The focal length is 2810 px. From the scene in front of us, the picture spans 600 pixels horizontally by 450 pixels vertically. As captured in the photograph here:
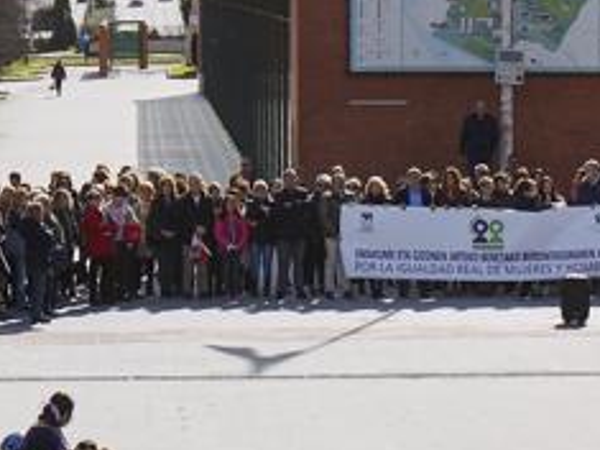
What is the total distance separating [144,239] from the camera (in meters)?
34.7

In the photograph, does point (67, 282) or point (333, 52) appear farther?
point (333, 52)

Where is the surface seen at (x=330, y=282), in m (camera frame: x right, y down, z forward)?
(0.39, 0.73, 35.62)

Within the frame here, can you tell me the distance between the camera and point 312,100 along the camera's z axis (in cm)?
4451

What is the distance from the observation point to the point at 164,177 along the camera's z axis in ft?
114

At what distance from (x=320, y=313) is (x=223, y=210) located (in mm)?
1813

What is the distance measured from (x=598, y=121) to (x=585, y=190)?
29.6 ft

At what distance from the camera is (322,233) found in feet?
115

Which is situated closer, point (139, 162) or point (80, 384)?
point (80, 384)

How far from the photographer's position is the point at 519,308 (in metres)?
34.8

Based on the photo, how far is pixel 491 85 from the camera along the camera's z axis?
44382 millimetres

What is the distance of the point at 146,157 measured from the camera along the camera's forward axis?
66765mm

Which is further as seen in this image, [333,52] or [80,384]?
[333,52]

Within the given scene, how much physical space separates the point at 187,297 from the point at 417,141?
32.6 ft

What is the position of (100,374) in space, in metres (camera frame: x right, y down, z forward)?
(-2.02, 1.52, 28.54)

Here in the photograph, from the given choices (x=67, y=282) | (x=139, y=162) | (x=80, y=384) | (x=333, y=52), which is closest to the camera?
(x=80, y=384)

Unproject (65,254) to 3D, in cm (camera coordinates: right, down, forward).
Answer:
(-285, 36, 3412)

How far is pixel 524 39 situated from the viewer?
145ft

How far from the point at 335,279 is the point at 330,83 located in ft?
30.6

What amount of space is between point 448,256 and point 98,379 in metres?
8.37

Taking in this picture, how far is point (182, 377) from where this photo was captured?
28.4 metres

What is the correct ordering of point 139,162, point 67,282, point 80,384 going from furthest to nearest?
point 139,162
point 67,282
point 80,384

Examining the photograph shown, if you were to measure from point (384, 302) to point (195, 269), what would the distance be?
7.91 feet
